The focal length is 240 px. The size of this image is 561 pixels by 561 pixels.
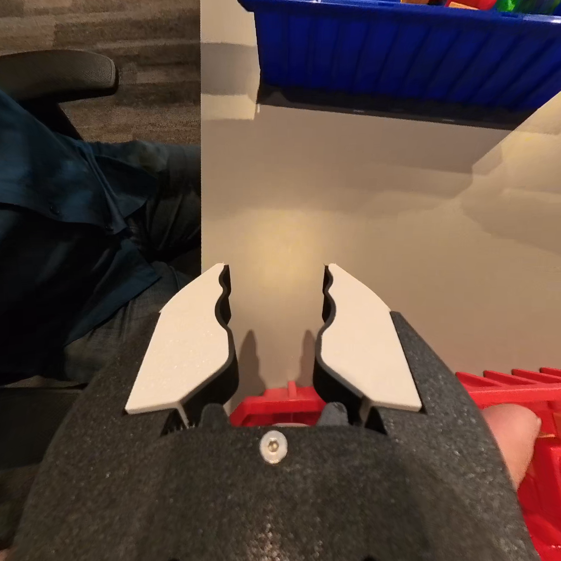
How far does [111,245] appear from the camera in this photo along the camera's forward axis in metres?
0.418

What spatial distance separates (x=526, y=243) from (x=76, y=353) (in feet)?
2.190

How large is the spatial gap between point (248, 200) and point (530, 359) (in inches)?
15.23

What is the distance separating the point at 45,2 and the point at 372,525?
2.596 metres

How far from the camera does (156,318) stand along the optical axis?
0.088 m

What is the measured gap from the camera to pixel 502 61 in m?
0.266

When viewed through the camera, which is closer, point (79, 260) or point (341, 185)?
point (341, 185)

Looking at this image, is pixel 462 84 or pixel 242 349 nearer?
pixel 242 349

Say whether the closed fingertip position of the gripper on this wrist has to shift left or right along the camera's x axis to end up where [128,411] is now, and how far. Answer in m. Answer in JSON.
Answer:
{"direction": "left", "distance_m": 0.037}

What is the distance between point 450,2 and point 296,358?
52.3cm

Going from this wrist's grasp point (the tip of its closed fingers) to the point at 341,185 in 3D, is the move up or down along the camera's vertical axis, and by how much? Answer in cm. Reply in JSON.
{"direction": "up", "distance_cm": 11.7}

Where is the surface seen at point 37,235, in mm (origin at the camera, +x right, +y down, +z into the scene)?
(-320, -60, 310)

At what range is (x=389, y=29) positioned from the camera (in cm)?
25.1

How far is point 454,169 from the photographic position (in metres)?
0.312

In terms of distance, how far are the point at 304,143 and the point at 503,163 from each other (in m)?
0.266

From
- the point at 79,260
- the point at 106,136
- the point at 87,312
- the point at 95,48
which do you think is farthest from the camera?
the point at 95,48

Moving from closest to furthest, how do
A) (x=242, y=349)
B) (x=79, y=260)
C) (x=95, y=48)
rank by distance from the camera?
(x=242, y=349) < (x=79, y=260) < (x=95, y=48)

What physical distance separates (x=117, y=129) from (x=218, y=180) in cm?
139.8

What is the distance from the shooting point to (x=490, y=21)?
0.751 feet

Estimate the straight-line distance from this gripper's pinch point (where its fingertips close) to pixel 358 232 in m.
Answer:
0.194

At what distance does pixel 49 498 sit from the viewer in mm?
46

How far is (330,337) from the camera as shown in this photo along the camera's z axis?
0.080 meters

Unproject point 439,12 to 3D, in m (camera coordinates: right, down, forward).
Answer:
(0.154, -0.259, 0.228)

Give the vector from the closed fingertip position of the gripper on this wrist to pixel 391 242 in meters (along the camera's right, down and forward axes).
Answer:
(0.143, -0.039, 0.154)

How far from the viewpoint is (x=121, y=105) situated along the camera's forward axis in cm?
128.0

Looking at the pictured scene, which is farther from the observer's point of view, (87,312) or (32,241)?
(87,312)

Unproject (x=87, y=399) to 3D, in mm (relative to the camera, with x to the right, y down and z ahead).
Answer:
(-51, 31, 62)
